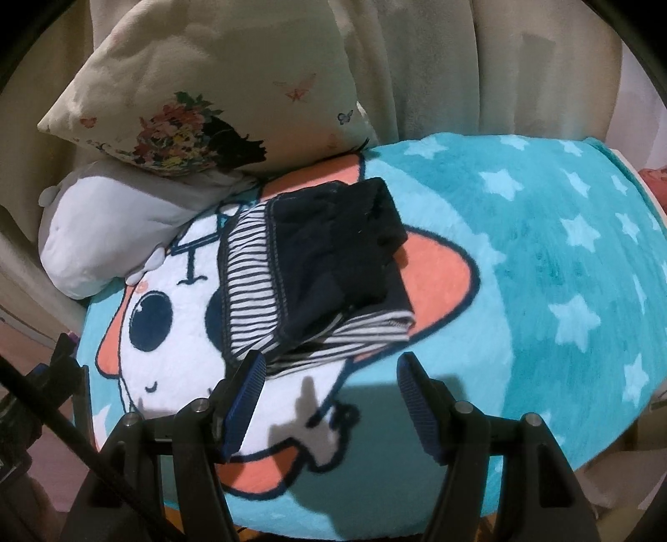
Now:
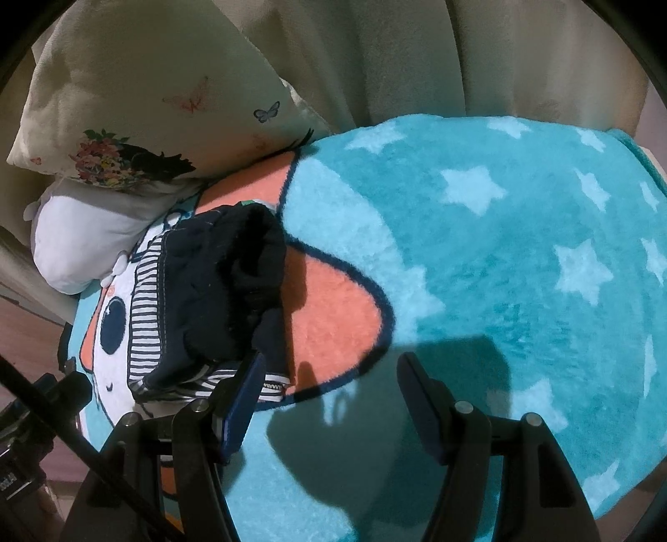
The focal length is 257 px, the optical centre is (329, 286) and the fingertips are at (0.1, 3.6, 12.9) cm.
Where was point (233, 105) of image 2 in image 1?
[326, 104]
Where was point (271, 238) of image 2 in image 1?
[386, 206]
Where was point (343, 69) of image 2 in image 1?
[398, 92]
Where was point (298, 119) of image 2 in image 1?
[362, 128]
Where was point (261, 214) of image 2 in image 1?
[382, 186]
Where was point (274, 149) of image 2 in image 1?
[338, 151]
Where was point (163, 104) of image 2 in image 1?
[272, 86]
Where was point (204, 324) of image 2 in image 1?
[350, 268]
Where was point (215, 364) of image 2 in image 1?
[349, 312]
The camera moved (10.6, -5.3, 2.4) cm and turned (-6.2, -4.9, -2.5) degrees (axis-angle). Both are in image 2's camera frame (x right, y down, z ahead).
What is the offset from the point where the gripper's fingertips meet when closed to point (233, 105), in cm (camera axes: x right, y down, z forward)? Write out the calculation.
In image 1: (326, 104)
Lens distortion: too large to triangulate
Depth by eye: about 17.0 cm
Right of the camera: about -8.4 cm
Down from the camera: about -15.8 cm
Offset = (right, down, depth) - fingertips = (-8.4, -15.8, 17.0) - (0.1, 3.6, 12.9) = (-8.5, -19.4, 4.1) cm
Between the fingers? no
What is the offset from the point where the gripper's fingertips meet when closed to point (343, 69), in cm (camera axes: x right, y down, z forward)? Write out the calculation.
In image 1: (398, 92)
Lens distortion: too large to triangulate
Depth by eye: about 18.4 cm
Right of the camera: about 1.3 cm
Down from the camera: about -21.4 cm
Offset = (right, down, depth) - fingertips = (1.3, -21.4, 18.4) - (0.1, 3.6, 12.9) = (1.2, -25.0, 5.5) cm
Between the fingers? no
